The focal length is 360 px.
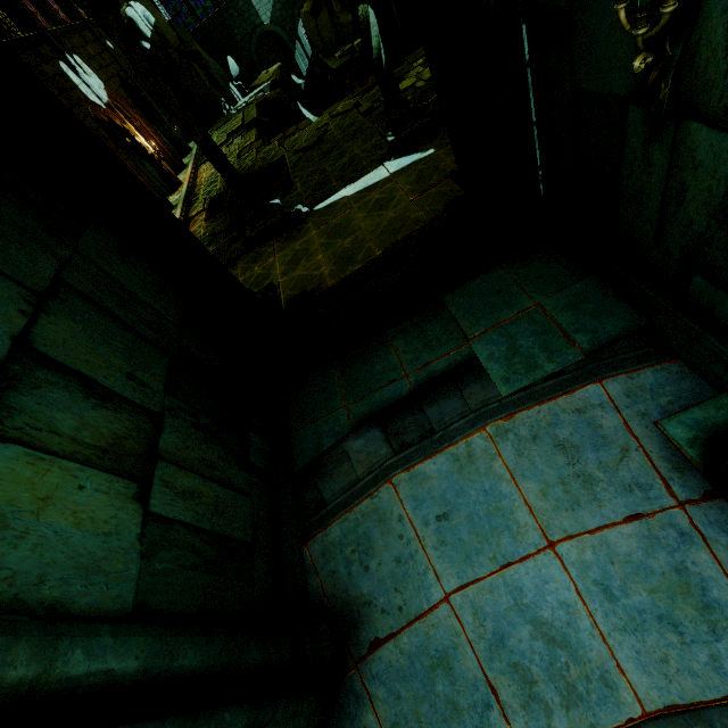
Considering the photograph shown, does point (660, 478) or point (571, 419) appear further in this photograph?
point (571, 419)

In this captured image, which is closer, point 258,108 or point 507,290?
point 507,290

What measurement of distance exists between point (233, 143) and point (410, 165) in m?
17.9

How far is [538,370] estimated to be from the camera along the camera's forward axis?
345 cm

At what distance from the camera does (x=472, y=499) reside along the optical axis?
10.2 feet

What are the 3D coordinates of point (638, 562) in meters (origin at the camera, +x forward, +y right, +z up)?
(2.42, 1.82, -1.32)

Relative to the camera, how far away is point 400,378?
13.7ft

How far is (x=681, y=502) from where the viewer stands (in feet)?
8.14

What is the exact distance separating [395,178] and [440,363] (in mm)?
5995

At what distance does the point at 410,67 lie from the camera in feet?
46.8

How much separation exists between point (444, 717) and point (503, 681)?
0.47 metres

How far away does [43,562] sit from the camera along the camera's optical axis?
1.83 metres

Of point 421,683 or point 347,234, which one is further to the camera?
point 347,234

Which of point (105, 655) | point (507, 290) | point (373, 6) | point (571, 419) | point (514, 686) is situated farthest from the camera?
point (373, 6)

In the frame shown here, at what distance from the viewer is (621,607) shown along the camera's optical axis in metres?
2.34

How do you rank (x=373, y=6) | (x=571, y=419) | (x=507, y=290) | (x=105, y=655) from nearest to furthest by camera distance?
(x=105, y=655) → (x=571, y=419) → (x=507, y=290) → (x=373, y=6)

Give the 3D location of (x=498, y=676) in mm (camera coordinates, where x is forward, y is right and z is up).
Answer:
(2424, 898, -2079)

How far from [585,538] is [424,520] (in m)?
1.21

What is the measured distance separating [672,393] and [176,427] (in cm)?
403

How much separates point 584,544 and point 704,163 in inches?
102

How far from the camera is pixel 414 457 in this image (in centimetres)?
355

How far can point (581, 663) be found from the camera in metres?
2.28

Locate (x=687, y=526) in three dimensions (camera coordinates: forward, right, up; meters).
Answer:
(2.41, 2.14, -1.07)
